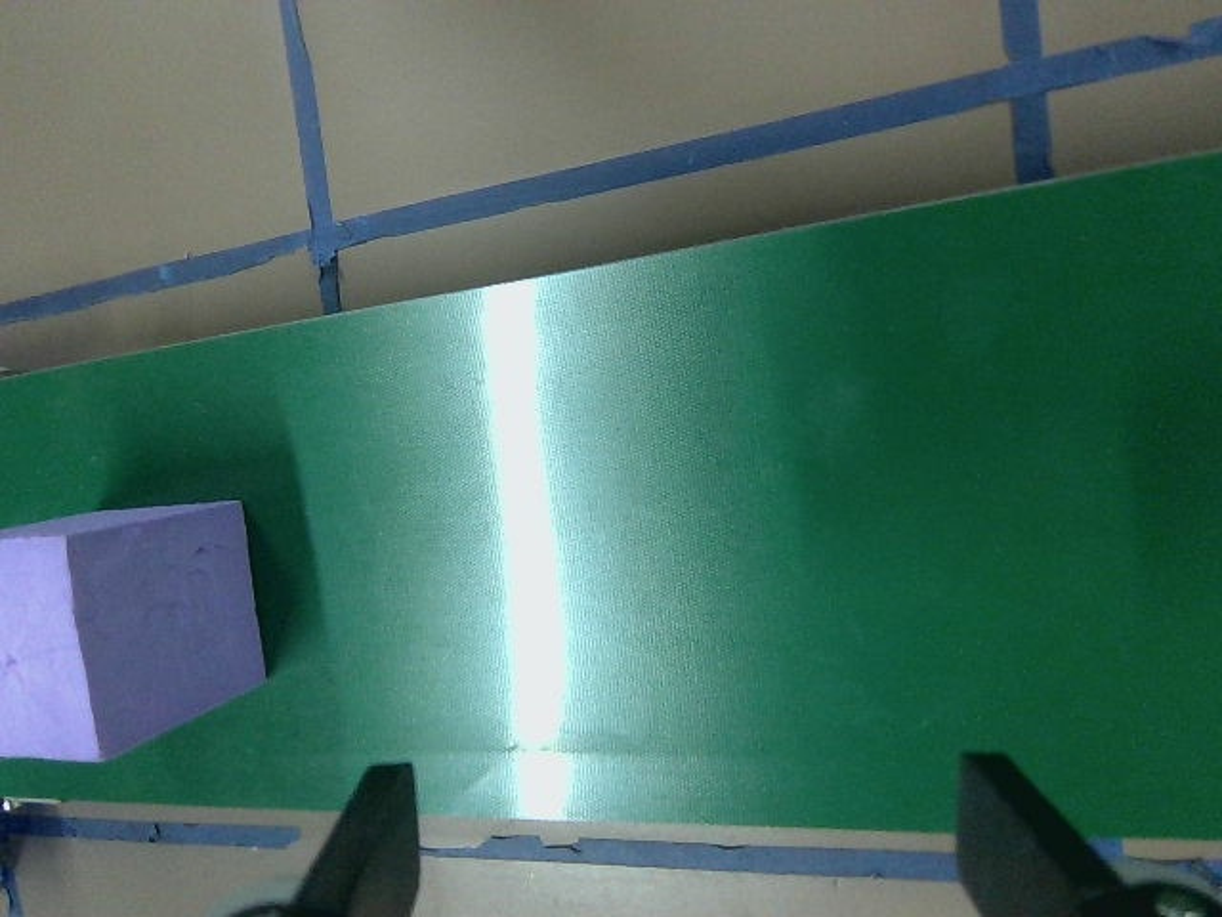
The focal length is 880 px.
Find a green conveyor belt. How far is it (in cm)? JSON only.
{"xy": [764, 480], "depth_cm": 21.8}
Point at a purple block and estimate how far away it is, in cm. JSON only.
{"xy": [125, 633], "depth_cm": 23.6}
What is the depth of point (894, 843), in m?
0.291
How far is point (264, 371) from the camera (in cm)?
26.2
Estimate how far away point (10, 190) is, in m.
0.378
